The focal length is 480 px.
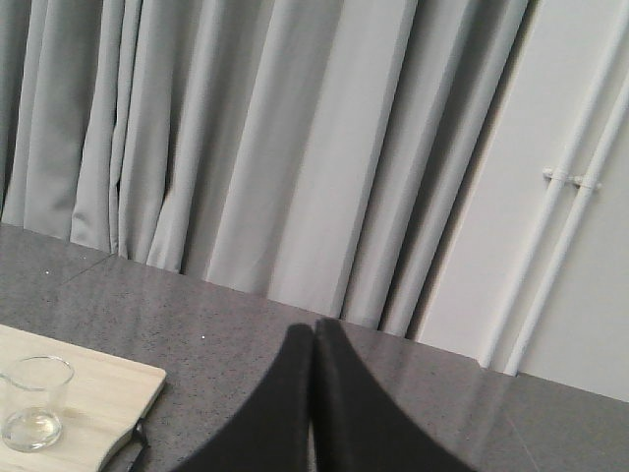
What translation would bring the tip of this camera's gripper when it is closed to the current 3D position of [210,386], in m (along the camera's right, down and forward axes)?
(-0.126, 0.156, 0.447)

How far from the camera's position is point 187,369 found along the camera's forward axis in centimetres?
58.6

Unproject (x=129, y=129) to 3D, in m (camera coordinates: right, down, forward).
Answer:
(-0.308, -0.157, 0.788)

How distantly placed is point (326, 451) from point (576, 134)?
80.8cm

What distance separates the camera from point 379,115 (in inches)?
30.13

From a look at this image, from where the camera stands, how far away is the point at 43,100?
0.782 m

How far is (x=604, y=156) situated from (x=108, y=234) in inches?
32.41

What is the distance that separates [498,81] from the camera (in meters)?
0.783

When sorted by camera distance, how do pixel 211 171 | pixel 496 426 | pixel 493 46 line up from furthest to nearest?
1. pixel 211 171
2. pixel 493 46
3. pixel 496 426

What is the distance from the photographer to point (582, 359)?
843 millimetres

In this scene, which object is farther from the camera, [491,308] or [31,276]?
[491,308]

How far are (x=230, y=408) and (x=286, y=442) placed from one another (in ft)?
1.668

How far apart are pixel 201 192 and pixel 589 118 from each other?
634 millimetres

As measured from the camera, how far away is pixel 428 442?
0.068 metres

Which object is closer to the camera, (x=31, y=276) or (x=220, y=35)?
(x=31, y=276)

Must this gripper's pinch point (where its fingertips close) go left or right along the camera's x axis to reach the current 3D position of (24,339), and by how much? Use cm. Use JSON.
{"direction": "left", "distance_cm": 32.1}

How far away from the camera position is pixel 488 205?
0.799 meters

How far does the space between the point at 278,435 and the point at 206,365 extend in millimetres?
570

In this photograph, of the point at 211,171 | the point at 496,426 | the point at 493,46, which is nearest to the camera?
the point at 496,426

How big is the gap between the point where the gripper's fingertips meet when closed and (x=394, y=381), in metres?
0.623

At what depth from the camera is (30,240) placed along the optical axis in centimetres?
81.2

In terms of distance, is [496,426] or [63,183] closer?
[496,426]

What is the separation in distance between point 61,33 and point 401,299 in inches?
27.76

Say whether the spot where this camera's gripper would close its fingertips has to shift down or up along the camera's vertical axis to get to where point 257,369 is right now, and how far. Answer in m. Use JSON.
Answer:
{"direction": "down", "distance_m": 0.154}

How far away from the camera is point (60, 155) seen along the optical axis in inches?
32.35

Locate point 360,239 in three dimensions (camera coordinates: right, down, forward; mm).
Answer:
(73, 24, 833)

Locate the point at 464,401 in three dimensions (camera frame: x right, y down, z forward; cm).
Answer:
(21.1, 25.4, 69.9)
